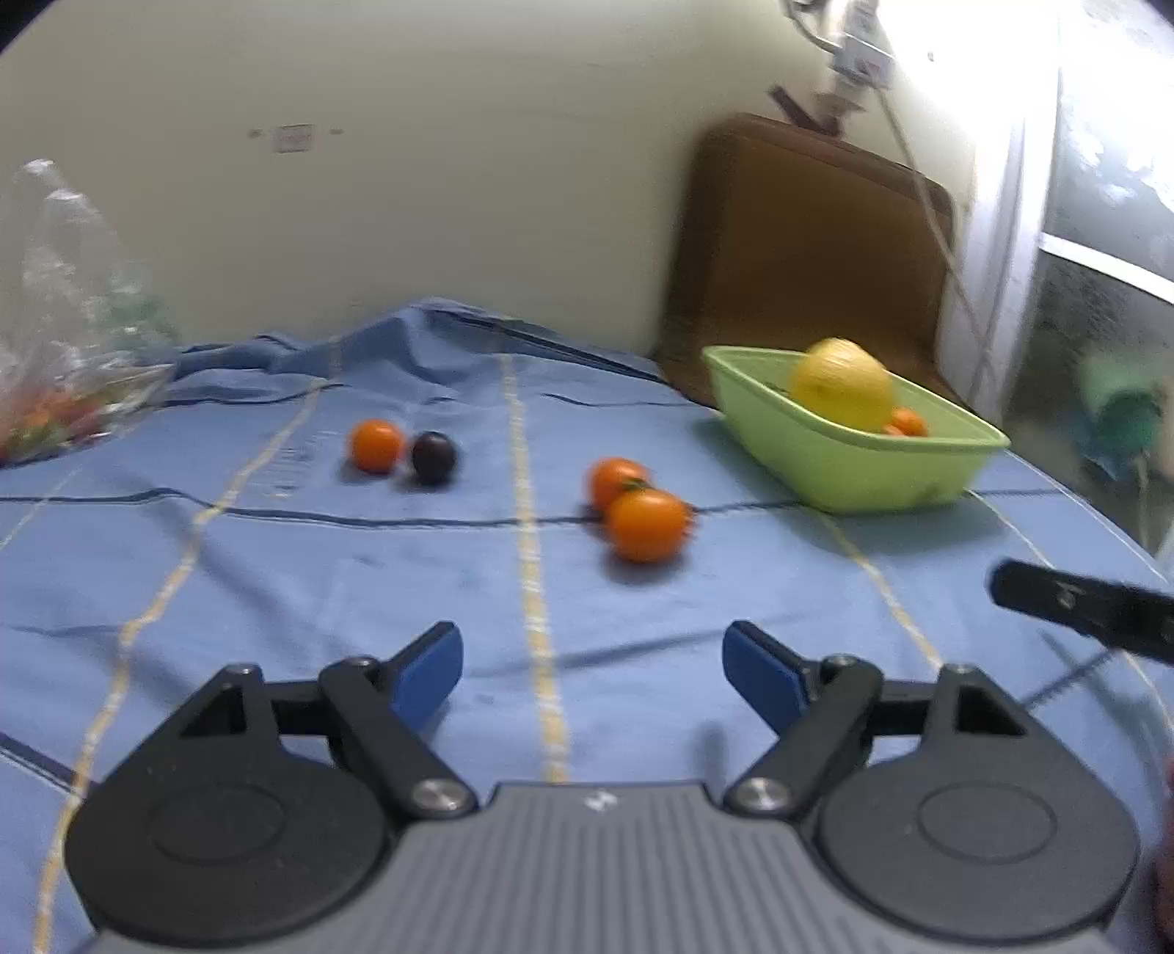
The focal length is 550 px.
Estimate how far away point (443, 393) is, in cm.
38.6
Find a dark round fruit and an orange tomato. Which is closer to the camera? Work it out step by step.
Dark round fruit: at (434, 455), depth ~ 26.1 cm
Orange tomato: at (650, 521), depth ~ 21.9 cm
Depths: 21.9 < 26.1
Closer to the camera: orange tomato
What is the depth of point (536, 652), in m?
0.18
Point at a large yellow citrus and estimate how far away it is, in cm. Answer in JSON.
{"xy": [837, 379], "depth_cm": 27.9}
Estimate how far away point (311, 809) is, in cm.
5.2
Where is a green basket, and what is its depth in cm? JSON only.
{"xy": [841, 468], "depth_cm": 26.2}
